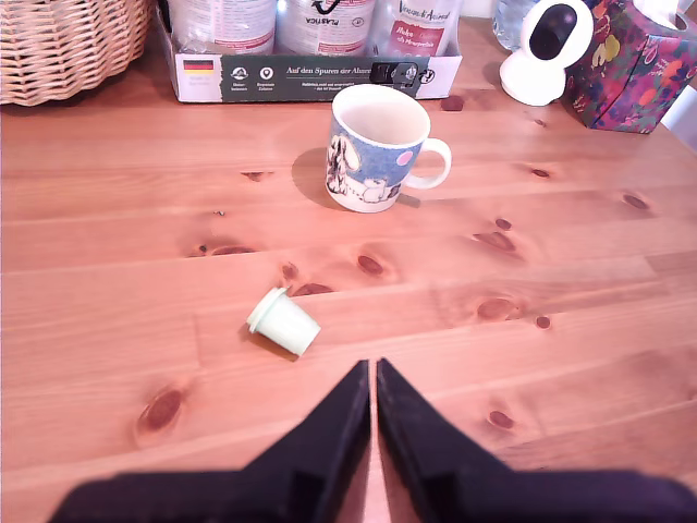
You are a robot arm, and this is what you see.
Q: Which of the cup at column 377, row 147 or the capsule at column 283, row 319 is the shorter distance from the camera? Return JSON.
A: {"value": "capsule"}
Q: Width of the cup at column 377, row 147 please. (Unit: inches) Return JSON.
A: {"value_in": 4}
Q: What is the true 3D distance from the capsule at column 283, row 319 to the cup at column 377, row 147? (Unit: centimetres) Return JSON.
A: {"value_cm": 15}
